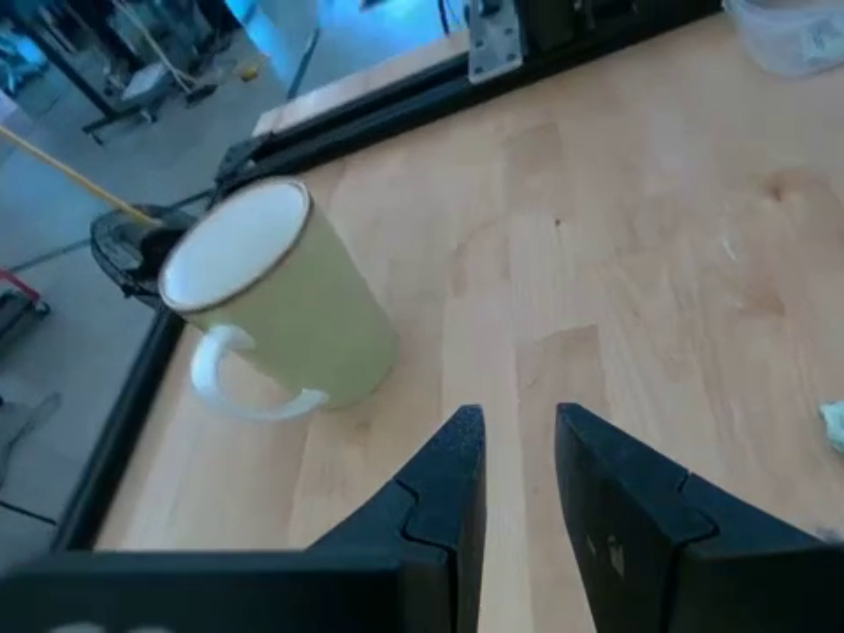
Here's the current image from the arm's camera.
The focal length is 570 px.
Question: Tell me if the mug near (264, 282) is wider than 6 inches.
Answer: no

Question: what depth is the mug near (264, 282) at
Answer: roughly 10.8 inches

